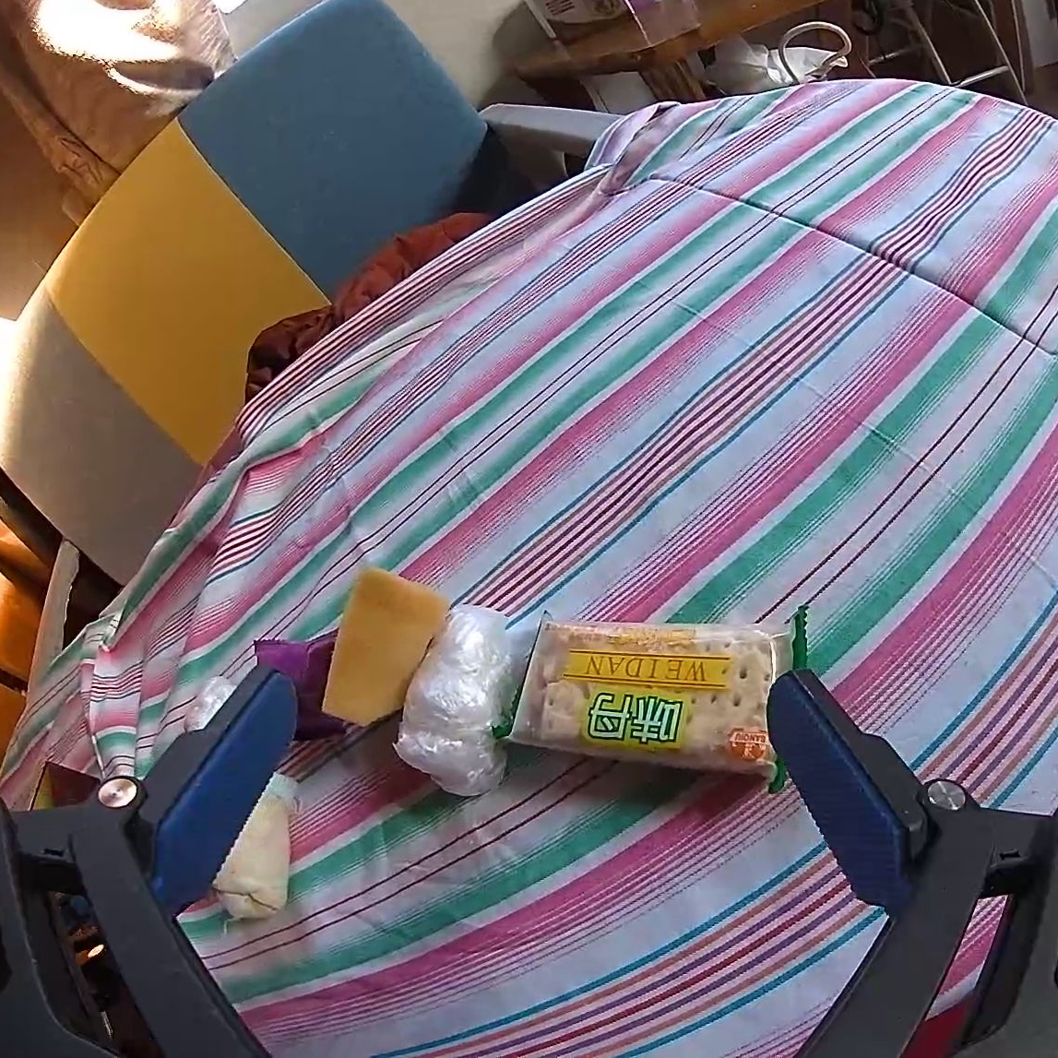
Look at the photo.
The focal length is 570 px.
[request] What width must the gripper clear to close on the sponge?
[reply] 3.2 centimeters
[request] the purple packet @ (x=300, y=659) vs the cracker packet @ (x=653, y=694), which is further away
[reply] the purple packet
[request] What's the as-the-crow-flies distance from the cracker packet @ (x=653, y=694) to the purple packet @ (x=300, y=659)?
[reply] 16.8 centimeters
